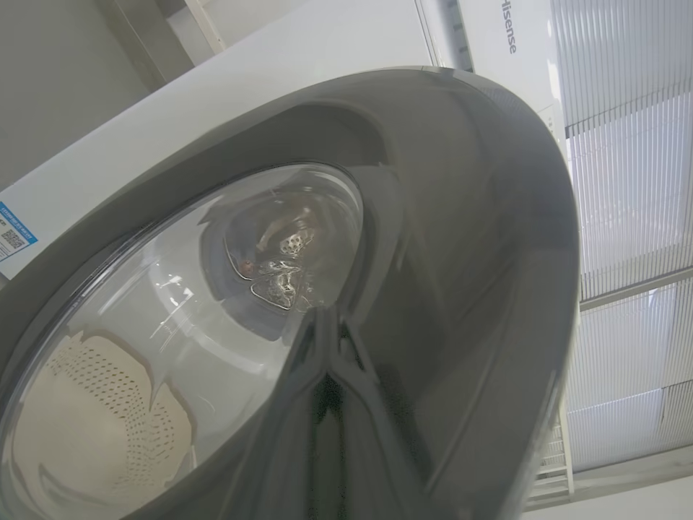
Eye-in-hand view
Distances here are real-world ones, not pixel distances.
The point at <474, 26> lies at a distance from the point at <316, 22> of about 6.1 in.
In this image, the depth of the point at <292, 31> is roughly 12.2 in.
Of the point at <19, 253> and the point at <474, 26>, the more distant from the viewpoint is the point at <19, 253>.
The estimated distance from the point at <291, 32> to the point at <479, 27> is 7.2 in.
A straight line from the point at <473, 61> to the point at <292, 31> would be 7.2 in long.
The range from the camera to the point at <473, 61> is 13.8 in.
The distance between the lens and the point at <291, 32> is 12.2 in.
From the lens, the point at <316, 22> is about 12.2 in away.
